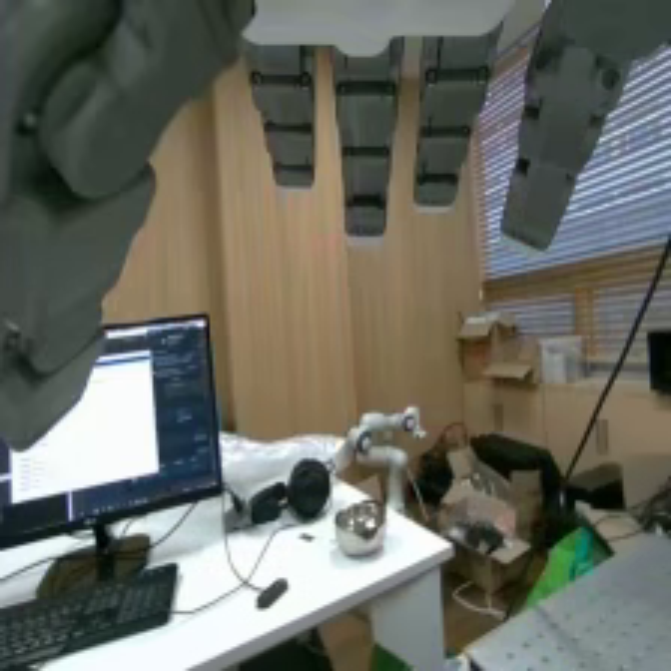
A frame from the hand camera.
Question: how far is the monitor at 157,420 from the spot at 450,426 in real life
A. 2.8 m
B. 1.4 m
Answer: A. 2.8 m

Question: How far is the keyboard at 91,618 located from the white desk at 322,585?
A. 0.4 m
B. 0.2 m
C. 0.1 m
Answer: A. 0.4 m

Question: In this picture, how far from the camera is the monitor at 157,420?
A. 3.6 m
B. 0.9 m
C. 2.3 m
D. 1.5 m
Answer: B. 0.9 m

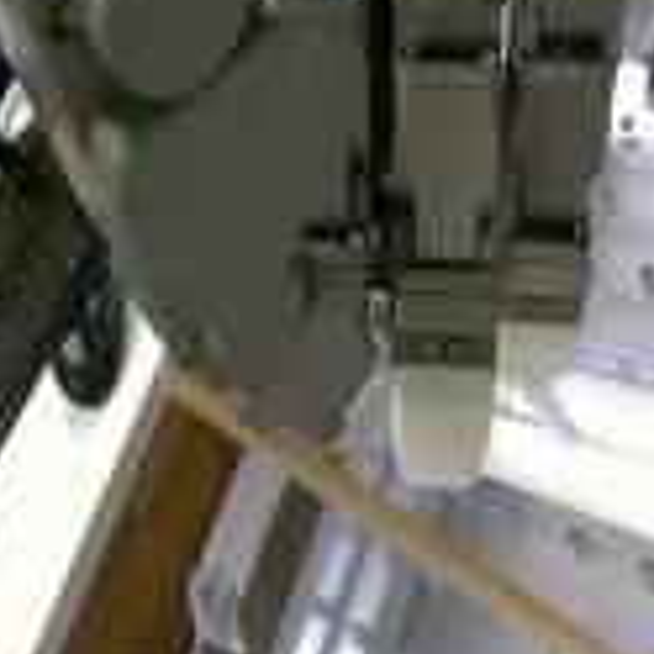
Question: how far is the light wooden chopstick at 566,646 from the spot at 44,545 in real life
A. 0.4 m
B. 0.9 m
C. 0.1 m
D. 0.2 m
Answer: A. 0.4 m

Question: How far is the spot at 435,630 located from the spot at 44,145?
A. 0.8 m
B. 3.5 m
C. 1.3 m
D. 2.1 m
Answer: A. 0.8 m

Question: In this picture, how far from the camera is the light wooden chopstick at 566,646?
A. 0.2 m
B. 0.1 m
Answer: A. 0.2 m

